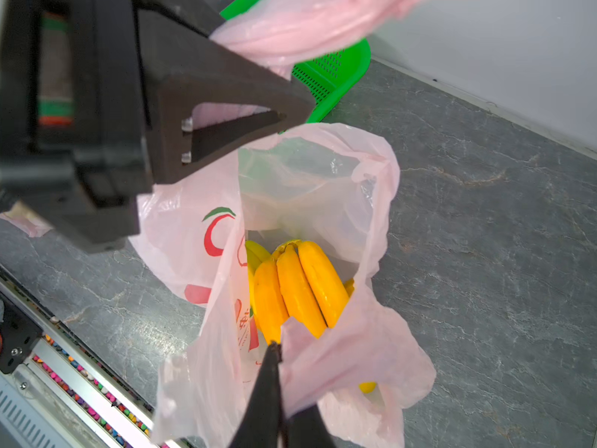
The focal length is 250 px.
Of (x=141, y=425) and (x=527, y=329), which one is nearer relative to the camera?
(x=141, y=425)

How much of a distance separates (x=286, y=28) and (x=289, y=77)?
1.5 centimetres

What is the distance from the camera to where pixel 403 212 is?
0.44 meters

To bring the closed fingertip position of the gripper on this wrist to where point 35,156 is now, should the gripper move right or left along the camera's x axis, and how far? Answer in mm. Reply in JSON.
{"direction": "left", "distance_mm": 45}

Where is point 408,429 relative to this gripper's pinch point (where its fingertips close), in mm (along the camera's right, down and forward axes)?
(158, 217, 272)

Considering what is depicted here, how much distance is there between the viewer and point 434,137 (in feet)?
1.57

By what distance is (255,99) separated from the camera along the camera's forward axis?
8.3 centimetres

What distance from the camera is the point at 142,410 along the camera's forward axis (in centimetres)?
35.9

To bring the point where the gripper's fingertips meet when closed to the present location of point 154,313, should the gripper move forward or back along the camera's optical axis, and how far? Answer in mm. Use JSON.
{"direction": "forward", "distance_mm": 296}

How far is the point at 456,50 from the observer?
455 mm

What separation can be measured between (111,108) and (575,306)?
1.957 feet

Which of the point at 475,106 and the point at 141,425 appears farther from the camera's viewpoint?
the point at 475,106

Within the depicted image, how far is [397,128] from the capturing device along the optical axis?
48.2 cm

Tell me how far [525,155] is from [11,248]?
93.0 centimetres

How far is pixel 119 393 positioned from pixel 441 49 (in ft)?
2.48

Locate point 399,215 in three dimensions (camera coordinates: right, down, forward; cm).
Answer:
(16.8, -1.4, 44.1)

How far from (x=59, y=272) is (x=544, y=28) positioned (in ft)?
2.75

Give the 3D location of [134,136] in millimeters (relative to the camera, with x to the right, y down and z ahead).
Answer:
(-36, -18, 51)

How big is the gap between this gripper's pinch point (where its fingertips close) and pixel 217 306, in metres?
0.07

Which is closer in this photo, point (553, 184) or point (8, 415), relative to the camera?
point (8, 415)

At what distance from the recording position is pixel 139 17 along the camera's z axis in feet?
0.20

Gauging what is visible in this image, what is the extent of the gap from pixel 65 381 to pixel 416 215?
0.61m

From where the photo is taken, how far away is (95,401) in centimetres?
36.1

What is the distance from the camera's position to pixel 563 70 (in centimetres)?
41.0

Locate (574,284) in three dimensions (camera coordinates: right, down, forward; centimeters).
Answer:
(41.9, 8.7, 42.1)
